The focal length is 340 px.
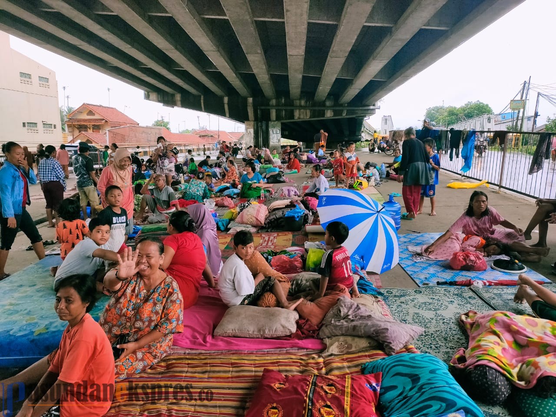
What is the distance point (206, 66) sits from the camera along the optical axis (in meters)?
14.3

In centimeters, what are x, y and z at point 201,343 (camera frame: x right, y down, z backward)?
(-68, 120, -299)

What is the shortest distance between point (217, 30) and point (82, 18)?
3.86 m

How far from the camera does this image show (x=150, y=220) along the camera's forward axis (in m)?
7.60

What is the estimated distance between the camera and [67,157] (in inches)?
457

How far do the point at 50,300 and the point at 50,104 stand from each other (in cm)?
3001

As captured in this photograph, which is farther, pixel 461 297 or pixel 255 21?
pixel 255 21

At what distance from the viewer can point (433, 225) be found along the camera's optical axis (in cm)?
668

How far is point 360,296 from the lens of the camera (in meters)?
3.64

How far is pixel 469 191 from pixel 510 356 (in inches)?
327

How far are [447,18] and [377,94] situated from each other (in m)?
10.4

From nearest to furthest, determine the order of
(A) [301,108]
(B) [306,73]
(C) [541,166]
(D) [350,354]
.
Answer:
(D) [350,354]
(C) [541,166]
(B) [306,73]
(A) [301,108]

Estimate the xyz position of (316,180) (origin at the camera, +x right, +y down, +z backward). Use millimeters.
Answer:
(940, -685, -8195)

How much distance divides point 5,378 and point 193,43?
11793mm

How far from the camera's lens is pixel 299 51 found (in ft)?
33.9

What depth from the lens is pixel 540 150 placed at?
298 inches

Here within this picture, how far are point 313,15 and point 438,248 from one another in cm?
634

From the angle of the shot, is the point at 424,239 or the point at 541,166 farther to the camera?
the point at 541,166

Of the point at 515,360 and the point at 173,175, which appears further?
the point at 173,175

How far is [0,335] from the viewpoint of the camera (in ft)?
9.95

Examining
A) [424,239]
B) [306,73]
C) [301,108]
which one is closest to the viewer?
[424,239]

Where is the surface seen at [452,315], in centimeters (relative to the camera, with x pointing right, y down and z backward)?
(182, 111, -348)

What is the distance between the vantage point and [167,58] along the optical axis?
13219mm
